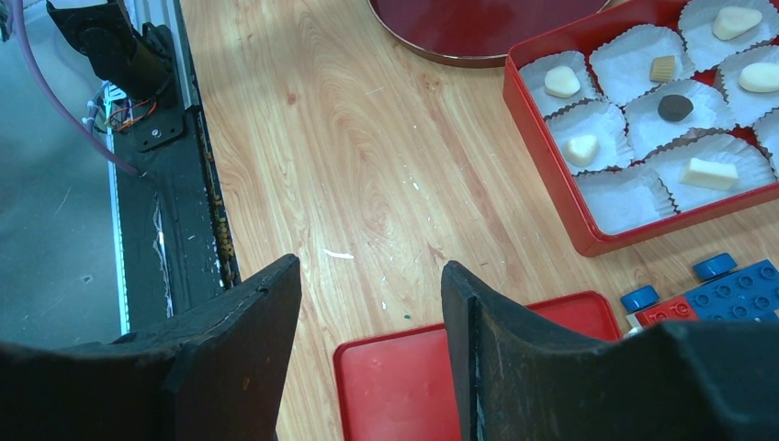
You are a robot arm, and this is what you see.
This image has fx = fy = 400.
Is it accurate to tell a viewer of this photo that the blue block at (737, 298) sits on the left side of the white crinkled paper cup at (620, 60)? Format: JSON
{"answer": "no"}
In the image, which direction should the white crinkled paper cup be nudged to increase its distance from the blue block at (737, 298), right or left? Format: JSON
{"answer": "left"}
